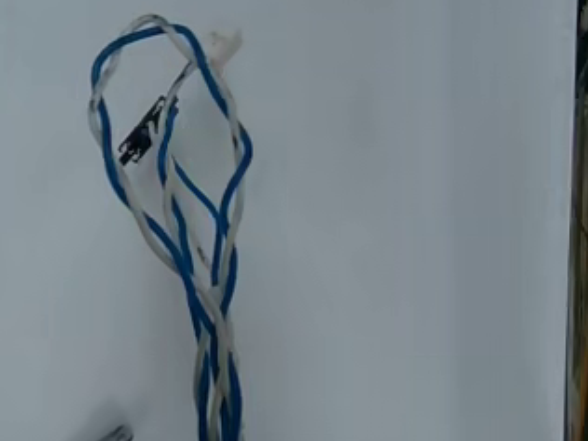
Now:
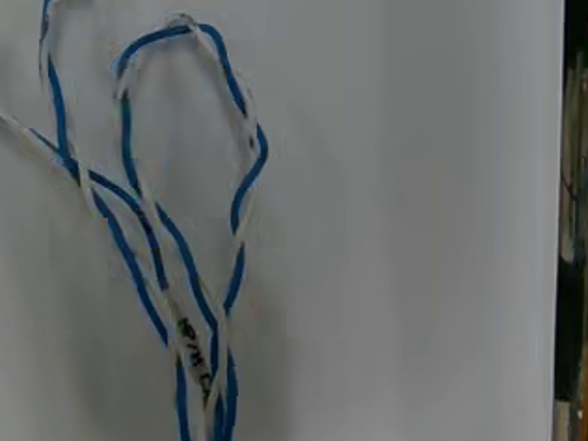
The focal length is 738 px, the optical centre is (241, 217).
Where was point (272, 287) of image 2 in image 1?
[362, 195]
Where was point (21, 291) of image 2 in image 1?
[184, 193]
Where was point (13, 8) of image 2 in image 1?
out of view
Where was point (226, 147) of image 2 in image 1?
[333, 93]
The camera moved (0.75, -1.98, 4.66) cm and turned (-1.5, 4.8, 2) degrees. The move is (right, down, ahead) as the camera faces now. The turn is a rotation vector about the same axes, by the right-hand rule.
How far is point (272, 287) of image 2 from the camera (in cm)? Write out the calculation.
Match in image 1: (362, 195)
Lens distortion: small
Without the rotation = (362, 195) rotated by (1.5, -4.8, -2) degrees = (298, 173)
Shift in y = 173 - 287 = -114 px
Pixels from centre = 173 - 217 = -44 px
Depth = (focal length * move down - pixels from centre * move ahead) / shift = (738 * (-1.98) - (-44) * 4.66) / (-114) = (-1461.24 - (-205.04)) / (-114) = -1256.2 / (-114) = 11.0 cm
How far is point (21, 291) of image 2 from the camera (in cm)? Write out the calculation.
Match in image 1: (184, 193)
Lens distortion: small
Without the rotation = (184, 193) rotated by (1.5, -4.8, -2) degrees = (120, 176)
Shift in y = 176 - 291 = -115 px
Pixels from centre = 176 - 217 = -41 px
Depth = (focal length * move down - pixels from centre * move ahead) / shift = (738 * (-1.98) - (-41) * 4.66) / (-115) = (-1461.24 - (-191.06)) / (-115) = -1270.18 / (-115) = 11.0 cm
